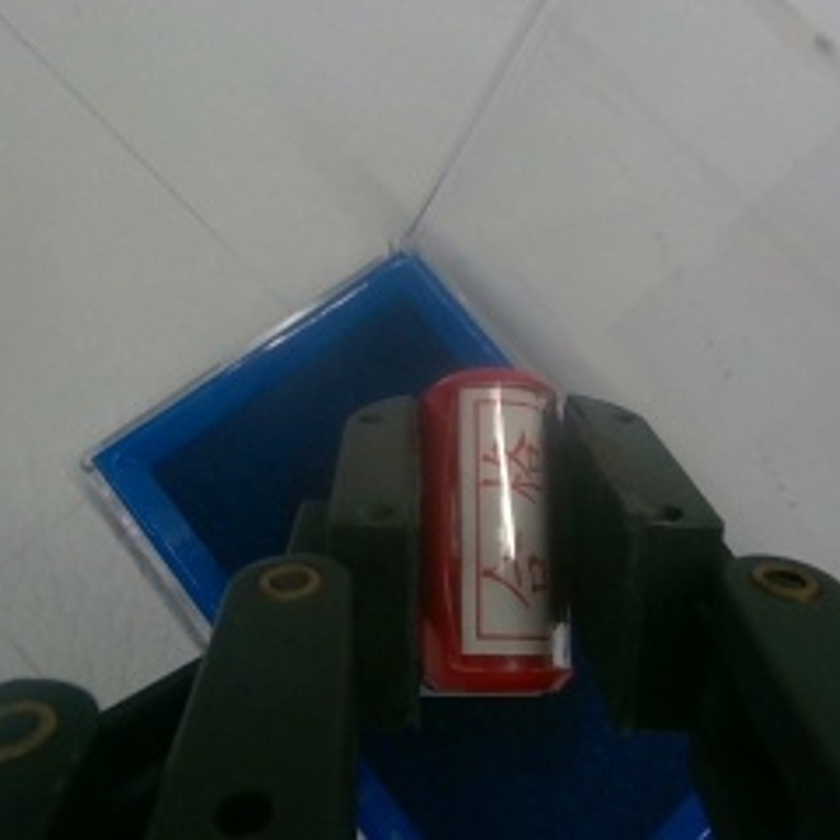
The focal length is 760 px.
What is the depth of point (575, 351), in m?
0.189
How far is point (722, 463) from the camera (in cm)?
18.5
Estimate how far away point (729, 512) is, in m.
0.181
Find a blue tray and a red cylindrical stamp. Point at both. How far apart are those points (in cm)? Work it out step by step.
Blue tray: at (512, 768), depth: about 14.5 cm
Red cylindrical stamp: at (491, 635), depth: about 8.4 cm
Offset in the image plane: about 4.4 cm
Depth offset = 14.5 - 8.4 = 6.1 cm
Total distance = sqrt(offset in the image plane^2 + depth offset^2) = sqrt(4.4^2 + 6.1^2) = 7.5 cm
